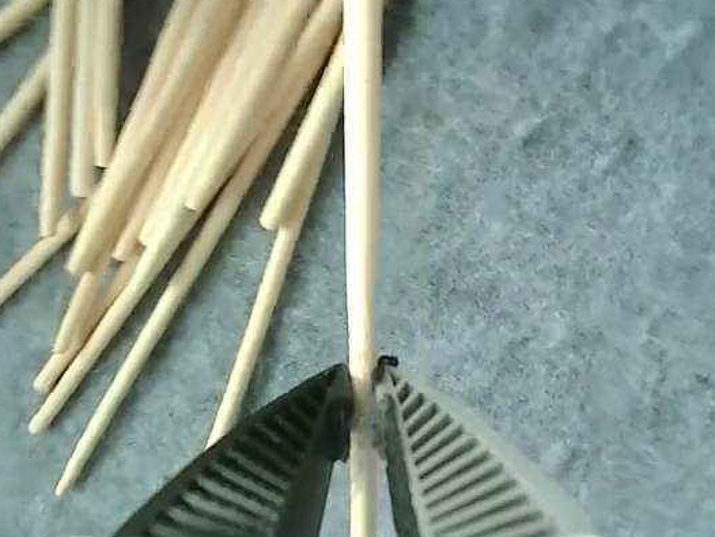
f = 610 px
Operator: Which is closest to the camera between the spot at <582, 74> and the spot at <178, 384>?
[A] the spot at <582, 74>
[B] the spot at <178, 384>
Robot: A
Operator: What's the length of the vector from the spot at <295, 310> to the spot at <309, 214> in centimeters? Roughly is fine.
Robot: 3 centimetres.
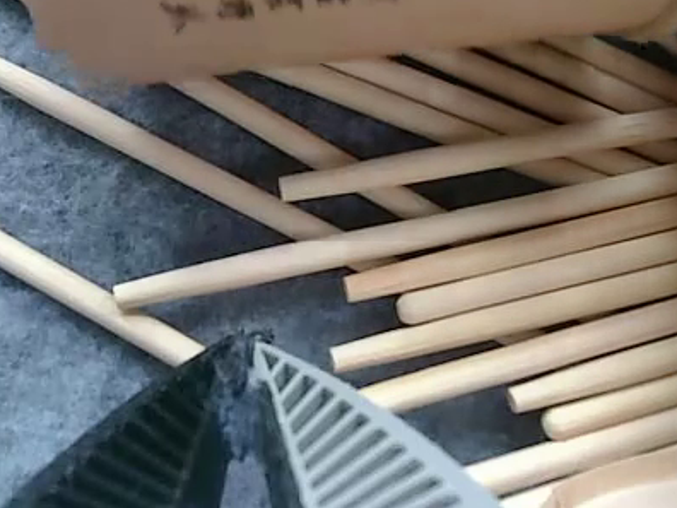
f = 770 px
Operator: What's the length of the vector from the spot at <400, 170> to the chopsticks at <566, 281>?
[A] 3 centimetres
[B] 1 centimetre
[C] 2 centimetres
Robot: A
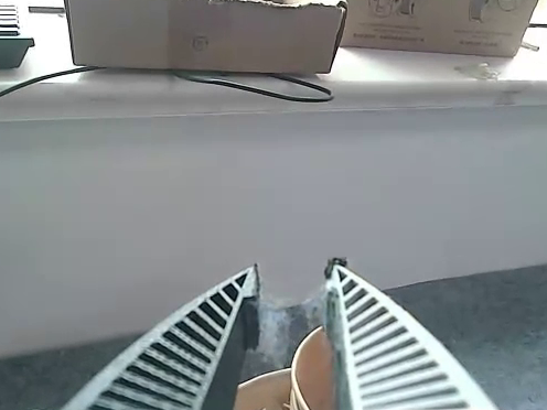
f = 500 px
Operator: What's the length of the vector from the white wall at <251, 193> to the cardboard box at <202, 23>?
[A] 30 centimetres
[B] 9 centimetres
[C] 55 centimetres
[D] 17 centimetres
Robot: D
